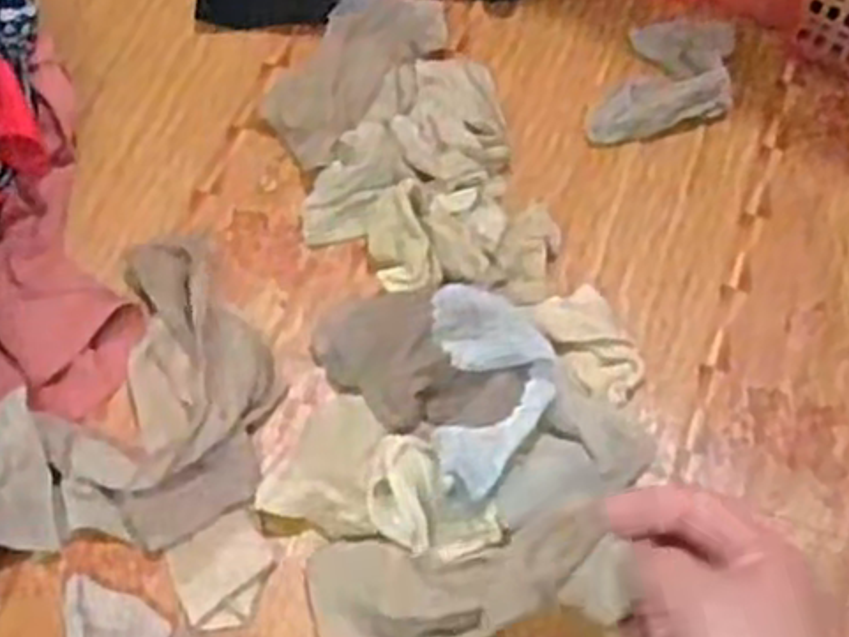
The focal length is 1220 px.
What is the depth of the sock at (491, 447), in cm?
60.8
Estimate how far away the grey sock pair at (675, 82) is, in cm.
72.3
